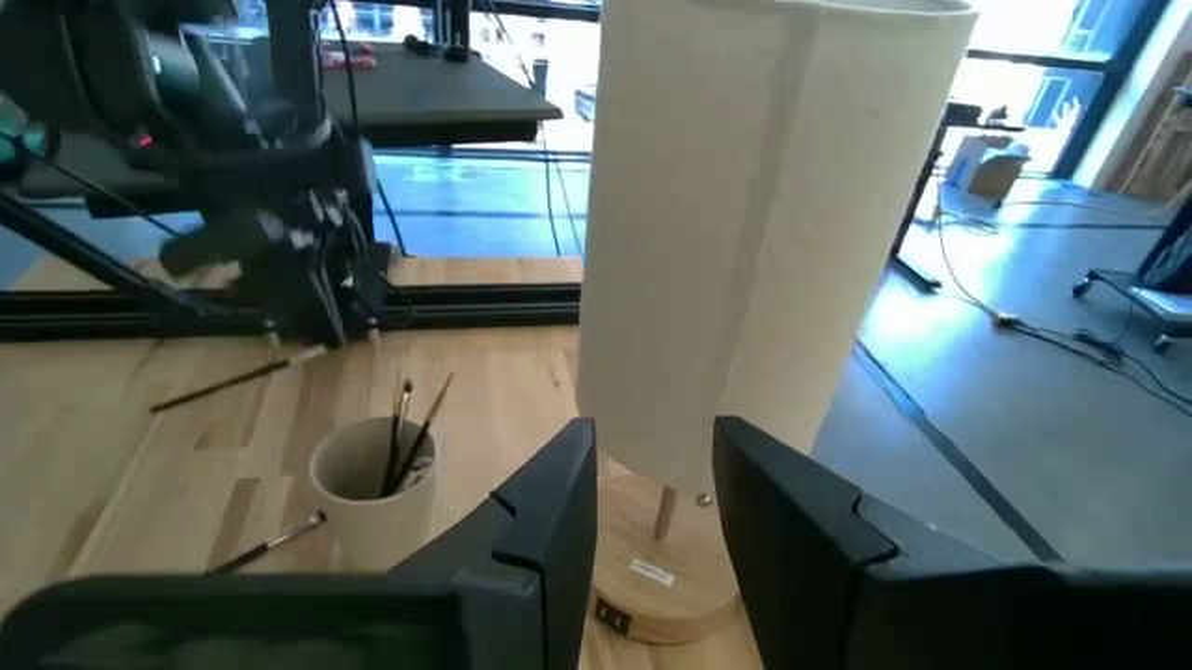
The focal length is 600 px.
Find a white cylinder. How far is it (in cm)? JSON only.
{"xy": [772, 99], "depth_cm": 21.2}
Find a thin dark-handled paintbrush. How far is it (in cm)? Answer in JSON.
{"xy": [423, 430], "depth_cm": 43.0}
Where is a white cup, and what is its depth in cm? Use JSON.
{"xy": [379, 527], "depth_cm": 39.3}
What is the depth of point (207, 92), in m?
0.34
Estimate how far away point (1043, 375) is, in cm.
239.7
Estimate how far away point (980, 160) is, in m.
3.91
